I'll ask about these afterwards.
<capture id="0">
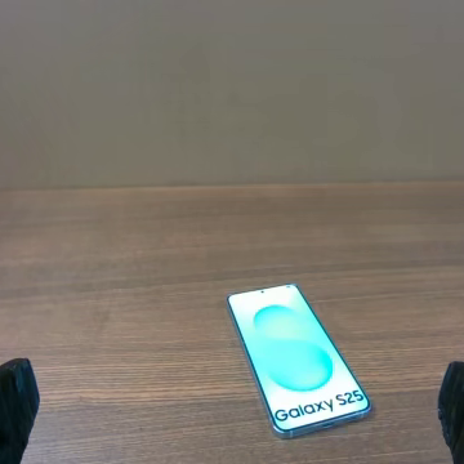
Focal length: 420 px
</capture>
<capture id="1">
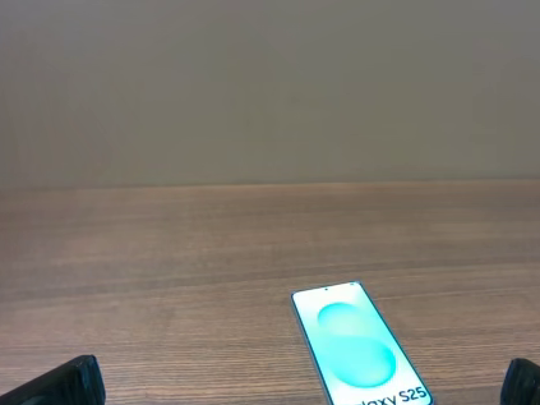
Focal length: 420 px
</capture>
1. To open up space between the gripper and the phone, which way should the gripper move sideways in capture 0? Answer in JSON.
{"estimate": "left"}
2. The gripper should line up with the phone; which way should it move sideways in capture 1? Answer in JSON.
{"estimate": "right"}
